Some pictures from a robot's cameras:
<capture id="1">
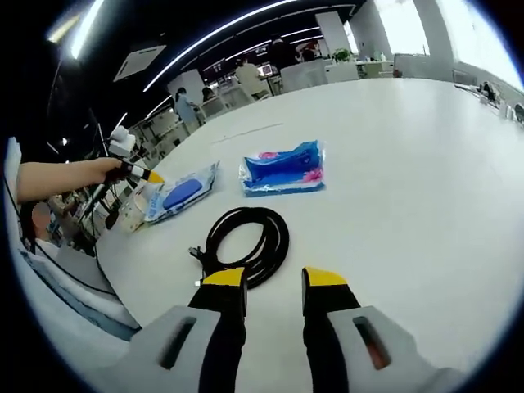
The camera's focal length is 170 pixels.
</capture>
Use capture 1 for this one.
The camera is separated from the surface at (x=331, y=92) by 645 mm.
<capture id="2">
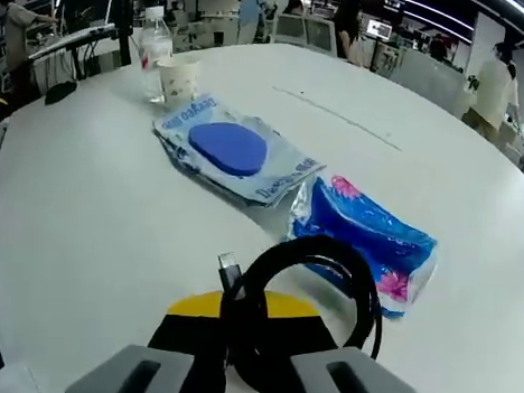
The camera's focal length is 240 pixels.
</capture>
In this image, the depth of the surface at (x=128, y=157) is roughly 254 mm.
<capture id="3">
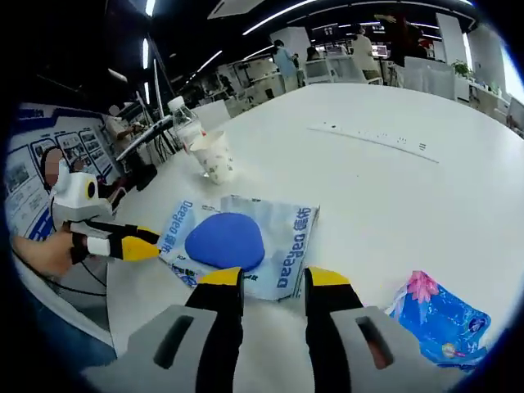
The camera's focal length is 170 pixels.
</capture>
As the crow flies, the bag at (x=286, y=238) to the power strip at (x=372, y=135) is 264 mm.
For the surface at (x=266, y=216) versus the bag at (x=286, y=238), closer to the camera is the bag at (x=286, y=238).
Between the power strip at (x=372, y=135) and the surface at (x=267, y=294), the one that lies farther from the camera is the power strip at (x=372, y=135).
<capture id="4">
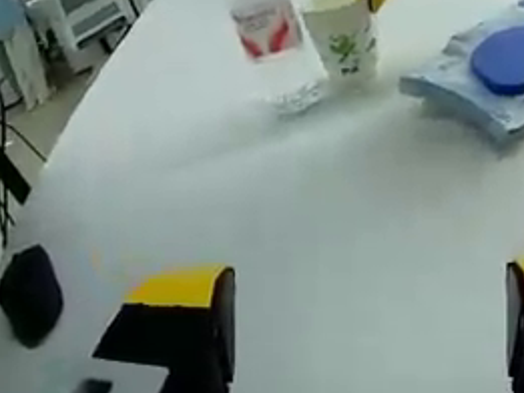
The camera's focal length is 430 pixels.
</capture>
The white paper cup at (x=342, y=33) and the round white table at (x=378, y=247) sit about 193 mm from each other.
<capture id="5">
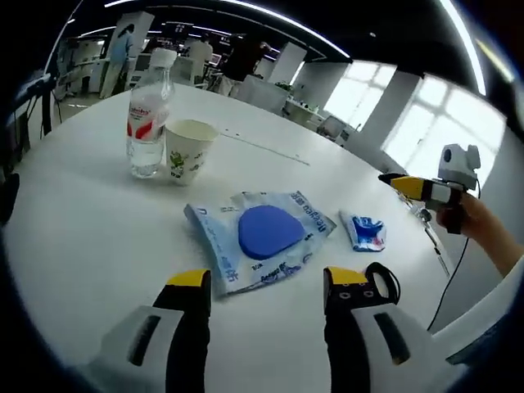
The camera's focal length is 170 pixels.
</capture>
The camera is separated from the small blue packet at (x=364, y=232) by 331 mm.
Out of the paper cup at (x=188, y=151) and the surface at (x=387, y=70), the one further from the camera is the surface at (x=387, y=70).
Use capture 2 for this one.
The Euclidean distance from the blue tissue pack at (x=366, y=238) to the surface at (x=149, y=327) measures 184 mm.
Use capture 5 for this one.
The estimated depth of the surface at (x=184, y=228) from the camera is 185 mm.
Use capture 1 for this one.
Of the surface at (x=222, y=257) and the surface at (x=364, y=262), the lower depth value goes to the surface at (x=364, y=262).
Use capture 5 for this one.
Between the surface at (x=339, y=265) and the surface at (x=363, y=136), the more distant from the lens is the surface at (x=363, y=136).
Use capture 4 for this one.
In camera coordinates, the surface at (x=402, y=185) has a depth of 277 mm.
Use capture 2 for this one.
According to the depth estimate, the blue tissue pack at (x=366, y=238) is 189 mm from the camera.
